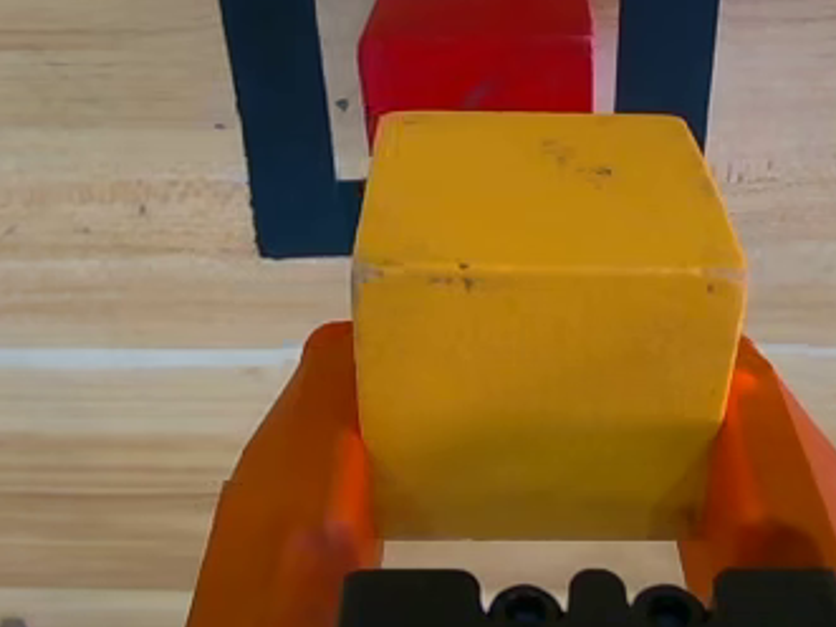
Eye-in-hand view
(1) Suppose the fingers open to 3 cm. Is the yellow cube seen at 549,279 narrow enough to slip between them?
(A) Yes
(B) No
Solution: (B) No
(2) From the red cube seen at 448,39 to the yellow cube seen at 549,279: what is the 3D move in camera-relative left/right, up/down and forward/back?
(A) 1 cm right / 4 cm down / 6 cm back
(B) 1 cm right / 4 cm up / 6 cm back
Solution: (A) 1 cm right / 4 cm down / 6 cm back
